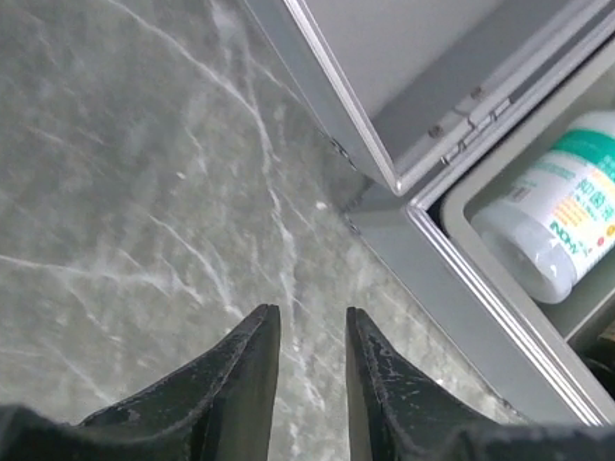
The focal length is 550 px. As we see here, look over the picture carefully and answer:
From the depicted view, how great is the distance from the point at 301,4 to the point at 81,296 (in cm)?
20.4

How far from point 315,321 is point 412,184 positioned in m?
0.138

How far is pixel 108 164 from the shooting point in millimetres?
285

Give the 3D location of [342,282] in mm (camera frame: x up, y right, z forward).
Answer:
(-29, 20, 304)

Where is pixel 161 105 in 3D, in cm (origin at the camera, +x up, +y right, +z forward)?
(6.4, -7.5, 28.9)

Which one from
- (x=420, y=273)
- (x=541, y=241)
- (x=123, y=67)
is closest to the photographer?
(x=541, y=241)

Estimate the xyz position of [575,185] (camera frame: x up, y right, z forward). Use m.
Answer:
(0.016, 0.096, 0.192)

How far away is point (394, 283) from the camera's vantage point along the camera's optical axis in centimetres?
30.9

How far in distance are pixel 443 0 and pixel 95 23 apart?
0.176 meters

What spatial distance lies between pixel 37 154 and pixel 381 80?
0.179 meters

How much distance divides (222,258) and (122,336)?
0.065 m

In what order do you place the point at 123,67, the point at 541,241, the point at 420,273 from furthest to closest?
the point at 123,67 > the point at 420,273 > the point at 541,241

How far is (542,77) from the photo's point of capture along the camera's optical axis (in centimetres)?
19.2

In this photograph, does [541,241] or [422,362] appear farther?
[422,362]

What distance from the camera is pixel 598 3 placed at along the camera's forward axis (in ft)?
0.642

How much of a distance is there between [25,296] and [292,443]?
15.9 cm

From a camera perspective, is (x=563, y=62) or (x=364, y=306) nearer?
(x=563, y=62)

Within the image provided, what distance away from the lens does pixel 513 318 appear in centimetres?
19.2

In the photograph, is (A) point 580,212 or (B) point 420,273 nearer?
(A) point 580,212

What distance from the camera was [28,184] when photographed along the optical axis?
0.280 metres

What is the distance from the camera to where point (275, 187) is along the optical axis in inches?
11.73

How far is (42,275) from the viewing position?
0.281 meters

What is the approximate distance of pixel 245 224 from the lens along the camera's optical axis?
296mm
